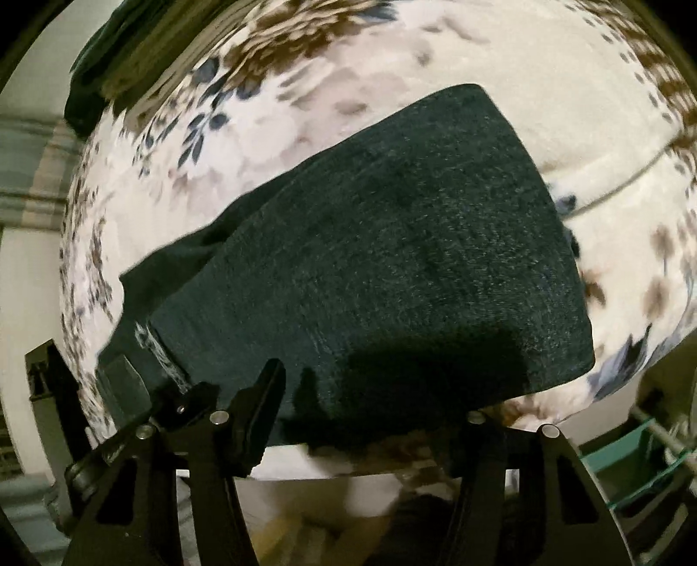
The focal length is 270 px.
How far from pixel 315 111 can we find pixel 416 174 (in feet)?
0.33

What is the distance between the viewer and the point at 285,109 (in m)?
0.16

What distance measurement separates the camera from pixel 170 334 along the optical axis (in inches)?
8.38

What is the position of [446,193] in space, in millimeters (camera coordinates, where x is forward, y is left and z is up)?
(107, -44, 45)

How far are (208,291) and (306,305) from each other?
86 mm

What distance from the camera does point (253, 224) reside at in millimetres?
152

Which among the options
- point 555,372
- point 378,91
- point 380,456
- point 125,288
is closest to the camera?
point 555,372

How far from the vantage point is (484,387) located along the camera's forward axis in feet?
0.38

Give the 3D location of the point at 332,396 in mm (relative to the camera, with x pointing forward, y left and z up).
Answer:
(164, 10, -65)

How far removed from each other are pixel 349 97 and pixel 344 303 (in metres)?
0.14

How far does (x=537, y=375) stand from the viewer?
0.328 ft

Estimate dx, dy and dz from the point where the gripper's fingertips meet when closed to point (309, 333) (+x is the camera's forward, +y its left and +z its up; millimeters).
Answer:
(33, 25, 13)

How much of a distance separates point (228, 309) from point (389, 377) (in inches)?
4.83

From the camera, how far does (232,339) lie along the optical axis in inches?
7.47

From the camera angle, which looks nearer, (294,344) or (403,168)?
(403,168)

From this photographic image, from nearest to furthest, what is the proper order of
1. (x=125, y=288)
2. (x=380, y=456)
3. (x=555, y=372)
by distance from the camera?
(x=555, y=372)
(x=380, y=456)
(x=125, y=288)

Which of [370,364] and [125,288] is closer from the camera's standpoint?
[370,364]

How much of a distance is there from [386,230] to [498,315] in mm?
67

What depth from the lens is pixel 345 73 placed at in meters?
0.14

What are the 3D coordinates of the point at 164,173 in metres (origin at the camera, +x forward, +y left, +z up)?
(0.239, 0.219, 0.146)

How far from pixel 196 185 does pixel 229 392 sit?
19.2 cm

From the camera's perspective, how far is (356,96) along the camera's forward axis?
0.14 m

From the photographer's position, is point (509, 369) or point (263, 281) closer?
point (509, 369)

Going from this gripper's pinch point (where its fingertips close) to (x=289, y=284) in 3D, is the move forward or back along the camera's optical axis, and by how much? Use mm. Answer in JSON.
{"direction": "forward", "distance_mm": 29}

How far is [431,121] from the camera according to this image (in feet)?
0.34

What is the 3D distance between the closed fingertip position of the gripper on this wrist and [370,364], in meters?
0.02

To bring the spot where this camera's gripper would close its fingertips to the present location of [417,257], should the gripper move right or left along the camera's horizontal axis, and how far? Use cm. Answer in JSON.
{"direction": "right", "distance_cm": 3.2}
